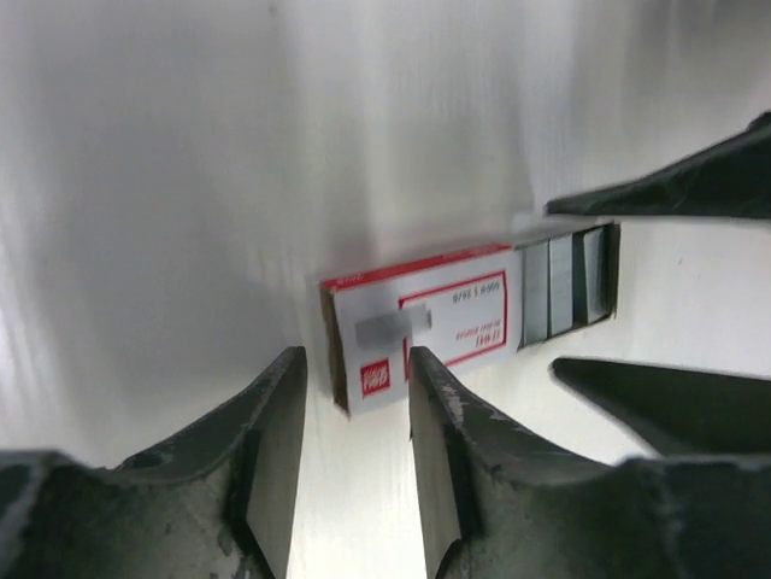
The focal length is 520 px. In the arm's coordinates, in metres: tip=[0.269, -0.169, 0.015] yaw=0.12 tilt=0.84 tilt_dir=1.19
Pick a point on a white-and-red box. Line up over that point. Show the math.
White-and-red box: at (437, 302)
Spot straight below the gripper: (355, 356)
Error right in the image ≈ 0.029 m
Error up in the image ≈ 0.013 m
Image right, in the arm's axes = (cos(yaw), sin(yaw)) = (cos(0.12), sin(0.12)) = (0.993, 0.120)
Image up, in the arm's axes = (-sin(yaw), cos(yaw)) = (-0.120, 0.993)
Move = error right * image right + error up * image up = 0.029 * (0.993, 0.120) + 0.013 * (-0.120, 0.993) = (0.027, 0.016) m
New position = tip + move = (0.269, -0.169) + (0.027, 0.016) = (0.296, -0.153) m
Length of the move = sqrt(0.027^2 + 0.016^2) = 0.031 m
Lined up to begin with (within 0.02 m)? 0.031 >= 0.02, so no
